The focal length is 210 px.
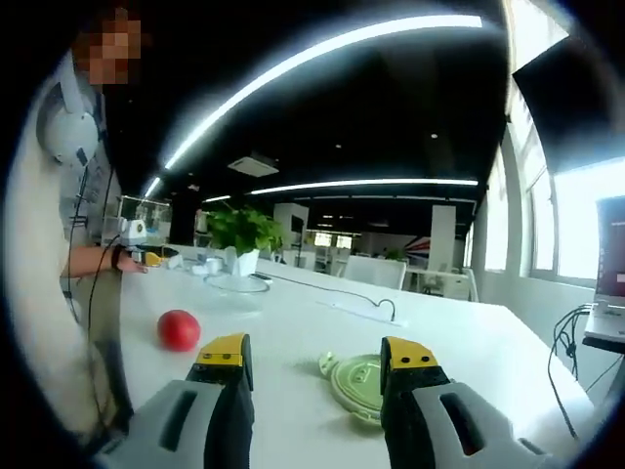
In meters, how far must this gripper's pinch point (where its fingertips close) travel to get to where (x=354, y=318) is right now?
0.445

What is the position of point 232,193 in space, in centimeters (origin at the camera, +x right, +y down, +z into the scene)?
(-272.8, -140.2, 569.2)

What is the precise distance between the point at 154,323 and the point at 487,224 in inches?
187.42

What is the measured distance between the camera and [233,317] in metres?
0.403

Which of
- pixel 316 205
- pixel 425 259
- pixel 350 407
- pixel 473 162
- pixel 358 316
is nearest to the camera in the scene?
pixel 350 407

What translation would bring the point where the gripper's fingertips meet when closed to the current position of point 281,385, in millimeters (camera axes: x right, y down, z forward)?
(-64, 127, 82)

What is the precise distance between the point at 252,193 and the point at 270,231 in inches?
210.66

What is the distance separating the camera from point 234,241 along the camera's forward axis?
0.796 metres

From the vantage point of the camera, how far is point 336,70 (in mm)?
1722

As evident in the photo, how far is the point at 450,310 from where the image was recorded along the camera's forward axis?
672 millimetres

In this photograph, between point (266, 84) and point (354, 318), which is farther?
point (266, 84)

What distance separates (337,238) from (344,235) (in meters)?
0.206

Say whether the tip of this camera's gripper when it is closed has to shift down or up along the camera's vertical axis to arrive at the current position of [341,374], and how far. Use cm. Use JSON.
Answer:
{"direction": "down", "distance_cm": 13.0}

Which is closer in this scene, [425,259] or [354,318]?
[354,318]

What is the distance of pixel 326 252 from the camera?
5.535m

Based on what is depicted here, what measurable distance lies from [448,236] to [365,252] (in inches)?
92.69

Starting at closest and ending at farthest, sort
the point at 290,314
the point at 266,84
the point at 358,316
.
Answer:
1. the point at 290,314
2. the point at 358,316
3. the point at 266,84

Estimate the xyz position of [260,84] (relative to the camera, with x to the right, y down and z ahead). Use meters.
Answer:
(-0.717, -1.765, 1.766)

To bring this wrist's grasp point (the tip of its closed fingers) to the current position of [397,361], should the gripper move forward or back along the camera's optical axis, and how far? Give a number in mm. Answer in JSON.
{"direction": "back", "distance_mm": 51}

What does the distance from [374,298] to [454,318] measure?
342mm

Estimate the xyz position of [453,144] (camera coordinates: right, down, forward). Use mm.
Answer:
(2051, -1523, 2535)

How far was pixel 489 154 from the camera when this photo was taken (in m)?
2.422

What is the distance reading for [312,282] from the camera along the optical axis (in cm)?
101.4

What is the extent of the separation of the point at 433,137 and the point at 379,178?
1730mm

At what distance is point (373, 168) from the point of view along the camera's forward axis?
3921 mm

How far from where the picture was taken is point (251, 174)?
468.8 cm
